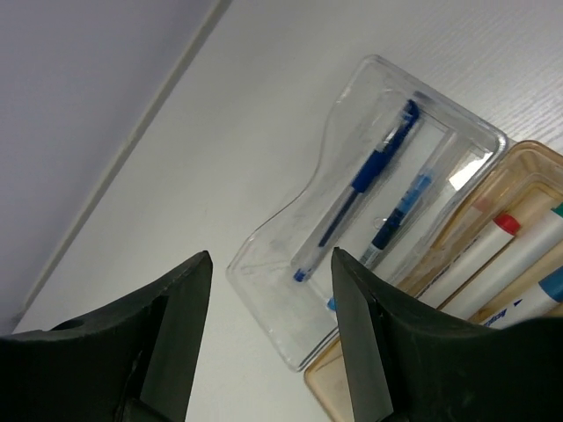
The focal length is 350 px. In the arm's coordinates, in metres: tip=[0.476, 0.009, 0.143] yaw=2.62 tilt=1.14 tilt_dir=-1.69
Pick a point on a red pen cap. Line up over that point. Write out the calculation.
Red pen cap: pixel (505, 221)
Where the gripper would land: (375, 255)
Gap right in the picture ≈ 0.073 m
Gap up in the picture ≈ 0.017 m
Picture right, in the arm's axes = (cos(yaw), sin(yaw)) = (cos(2.62), sin(2.62)) = (-0.867, 0.498)
Picture up, in the arm's axes = (-sin(yaw), cos(yaw)) = (-0.498, -0.867)
Move = gap right · picture right + gap up · picture up = 0.073 · (-0.867, 0.498) + 0.017 · (-0.498, -0.867) = (-0.072, 0.022) m
Target = tip + move = (0.476, 0.009) + (-0.072, 0.022) = (0.404, 0.031) m
Distance to move = √((-0.072)² + 0.022²) = 0.075 m
Already lined up (within 0.02 m)? 0.075 ≥ 0.02, so no
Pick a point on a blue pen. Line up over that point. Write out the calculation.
Blue pen: pixel (376, 163)
Where the gripper would land: (375, 255)
Gap right in the picture ≈ 0.001 m
Gap up in the picture ≈ 0.062 m
Picture right, in the arm's axes = (cos(yaw), sin(yaw)) = (cos(2.62), sin(2.62)) = (-0.867, 0.498)
Picture up, in the arm's axes = (-sin(yaw), cos(yaw)) = (-0.498, -0.867)
Move = gap right · picture right + gap up · picture up = 0.001 · (-0.867, 0.498) + 0.062 · (-0.498, -0.867) = (-0.032, -0.053) m
Target = tip + move = (0.476, 0.009) + (-0.032, -0.053) = (0.444, -0.044) m
Distance to move = √((-0.032)² + (-0.053)²) = 0.062 m
Already lined up (within 0.02 m)? 0.062 ≥ 0.02, so no
